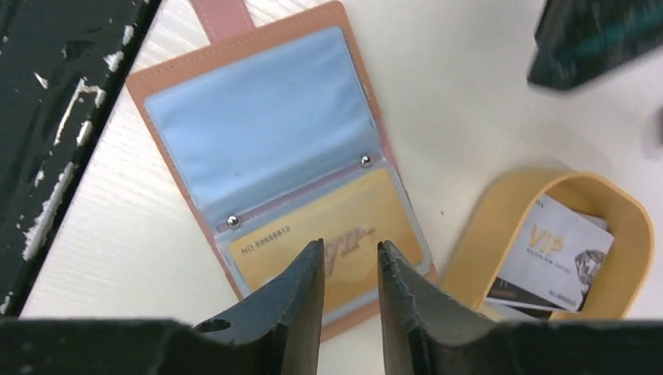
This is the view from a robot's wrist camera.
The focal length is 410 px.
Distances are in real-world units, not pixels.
the spot at [105, 102] to the spot at [54, 316] dist	10.2 centimetres.
d(the spot at [650, 145], the spot at [455, 39])	16.6 centimetres.
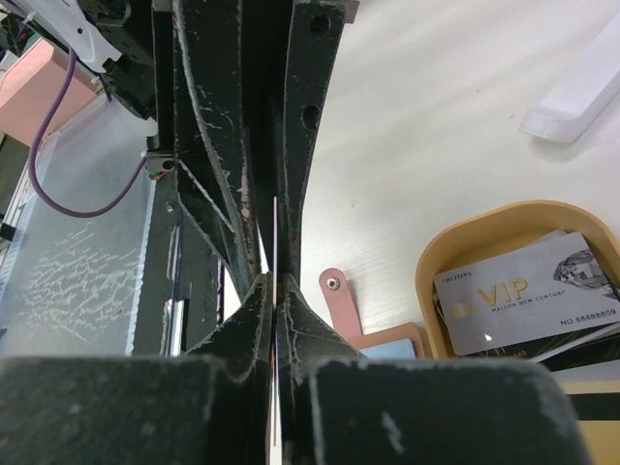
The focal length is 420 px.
the spot at [517, 255] to the spot at [240, 219] dist	18.1 centimetres.
d(the spot at [192, 134], the spot at [366, 263])	19.5 centimetres.
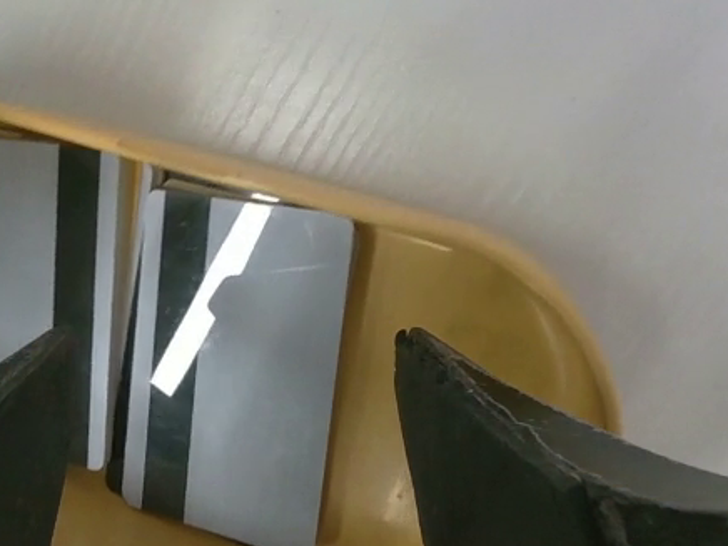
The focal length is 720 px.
the spot at [52, 348] to the spot at [261, 308] dist	5.9 centimetres.
d(the spot at [348, 259], the spot at [590, 436])	8.0 centimetres.
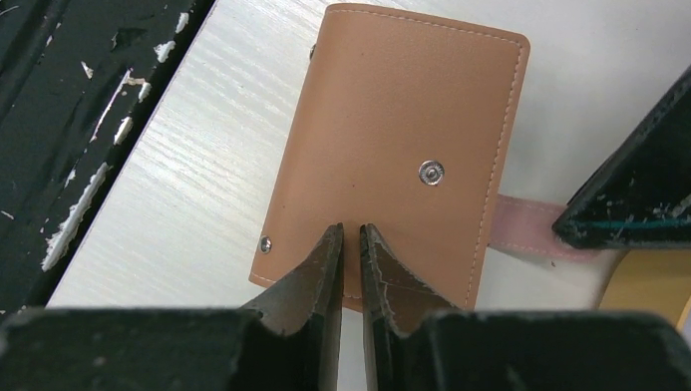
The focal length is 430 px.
the spot at [179, 15] to the spot at [225, 96] dist	3.4 centimetres.
d(the spot at [244, 233], the spot at [222, 209])	1.3 centimetres.
